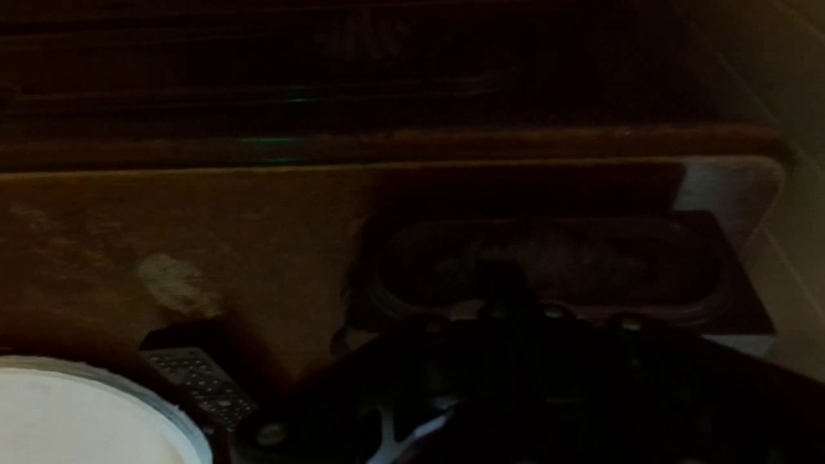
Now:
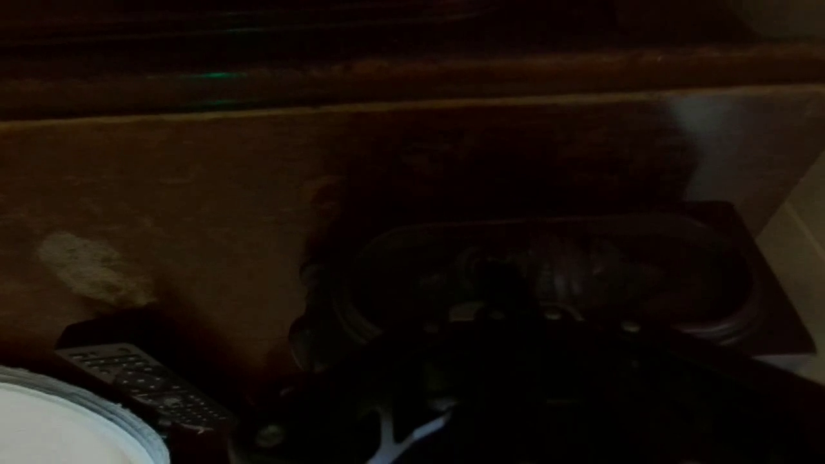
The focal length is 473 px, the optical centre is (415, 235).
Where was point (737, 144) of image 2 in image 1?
[696, 198]
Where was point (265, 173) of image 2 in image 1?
[321, 212]
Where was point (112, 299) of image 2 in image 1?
[187, 311]
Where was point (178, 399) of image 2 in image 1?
[228, 403]
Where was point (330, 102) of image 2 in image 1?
[374, 160]
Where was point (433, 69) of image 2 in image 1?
[453, 138]
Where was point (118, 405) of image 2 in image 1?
[176, 407]
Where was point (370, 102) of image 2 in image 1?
[405, 161]
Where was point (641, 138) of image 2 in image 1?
[617, 193]
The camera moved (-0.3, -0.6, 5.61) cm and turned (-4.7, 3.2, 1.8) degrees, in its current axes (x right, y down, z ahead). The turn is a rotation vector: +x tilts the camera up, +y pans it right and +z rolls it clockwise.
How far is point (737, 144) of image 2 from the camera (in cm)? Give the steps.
Match in image 1: (696, 198)
Lens distortion: small
Without the rotation = (696, 198) rotated by (4.7, -3.2, -1.8) degrees = (662, 152)
Disparity in x = 662 - 737 = -75 px
Pixels from centre = 662 - 415 = 247 px
Depth = (focal length · move right - pixels from centre · move ahead) / disparity = (473 · (-0.3) - 247 · 5.61) / (-75) = (-141.9 - 1385.67) / (-75) = -1527.57 / (-75) = 20.4 cm
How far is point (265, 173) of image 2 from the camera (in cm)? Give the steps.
Match in image 1: (321, 212)
Lens distortion: small
Without the rotation = (321, 212) rotated by (4.7, -3.2, -1.8) degrees = (291, 176)
Disparity in x = 291 - 265 = 26 px
Pixels from centre = 291 - 415 = -124 px
Depth = (focal length · move right - pixels from centre · move ahead) / disparity = (473 · (-0.3) - (-124) · 5.61) / 26 = (-141.9 - (-695.64)) / 26 = 553.74 / 26 = 21.3 cm
